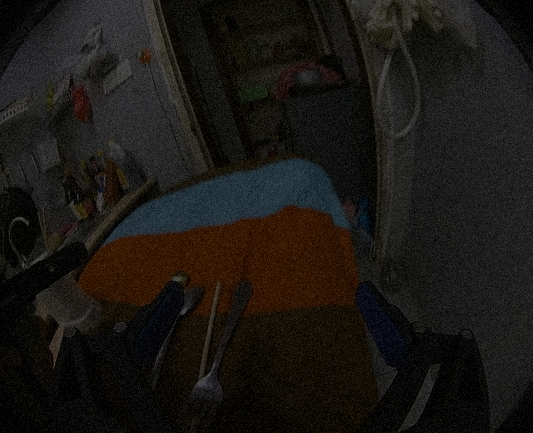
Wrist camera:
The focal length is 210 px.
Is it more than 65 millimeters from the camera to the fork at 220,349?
Yes
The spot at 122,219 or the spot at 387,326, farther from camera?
Depth comparison of the spot at 122,219 and the spot at 387,326: the farther is the spot at 122,219.
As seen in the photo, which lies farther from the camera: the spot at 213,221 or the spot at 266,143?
In terms of distance to the camera, between the spot at 213,221 and the spot at 266,143 the larger belongs to the spot at 266,143.
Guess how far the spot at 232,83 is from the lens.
The spot at 232,83 appears at a camera distance of 1541 millimeters.
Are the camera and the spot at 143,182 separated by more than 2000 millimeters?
No
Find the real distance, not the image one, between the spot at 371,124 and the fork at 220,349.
As the crow flies, the spot at 371,124 to the fork at 220,349 is 860 millimeters.
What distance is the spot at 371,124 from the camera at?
The camera is separated from the spot at 371,124 by 675 millimeters.
